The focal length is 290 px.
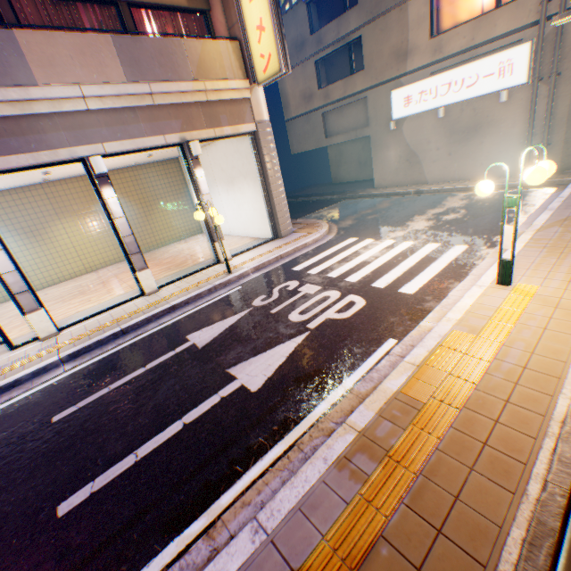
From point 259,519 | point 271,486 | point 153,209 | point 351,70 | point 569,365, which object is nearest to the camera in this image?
point 259,519

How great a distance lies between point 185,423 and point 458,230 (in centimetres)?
950

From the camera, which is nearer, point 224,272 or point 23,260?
point 224,272

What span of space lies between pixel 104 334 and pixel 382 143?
1793 cm

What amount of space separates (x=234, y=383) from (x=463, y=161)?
648 inches

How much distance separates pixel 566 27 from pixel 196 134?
14331 mm

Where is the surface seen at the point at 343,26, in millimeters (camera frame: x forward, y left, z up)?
(16594, -3345, 15064)

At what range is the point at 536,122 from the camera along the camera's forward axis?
40.5 feet

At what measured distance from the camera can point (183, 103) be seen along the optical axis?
29.1ft

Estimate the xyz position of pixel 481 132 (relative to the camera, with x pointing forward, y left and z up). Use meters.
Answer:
(13.88, -9.52, 7.44)

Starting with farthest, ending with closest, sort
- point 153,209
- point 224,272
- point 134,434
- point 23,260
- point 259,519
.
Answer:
point 153,209 > point 23,260 > point 224,272 > point 134,434 > point 259,519

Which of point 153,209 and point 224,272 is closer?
point 224,272

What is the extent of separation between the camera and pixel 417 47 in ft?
47.2

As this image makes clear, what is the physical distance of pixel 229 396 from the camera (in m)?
4.63

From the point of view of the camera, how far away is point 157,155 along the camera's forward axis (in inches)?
496

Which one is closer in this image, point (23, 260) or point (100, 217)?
point (23, 260)

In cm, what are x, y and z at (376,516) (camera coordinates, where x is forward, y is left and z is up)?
(256, -82, -207)

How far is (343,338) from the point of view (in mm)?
5383

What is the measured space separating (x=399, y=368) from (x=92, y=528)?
13.8 feet

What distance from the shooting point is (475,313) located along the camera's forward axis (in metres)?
4.87

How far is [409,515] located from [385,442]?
0.71 meters

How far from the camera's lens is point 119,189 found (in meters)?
14.6

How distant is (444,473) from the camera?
2.76 metres
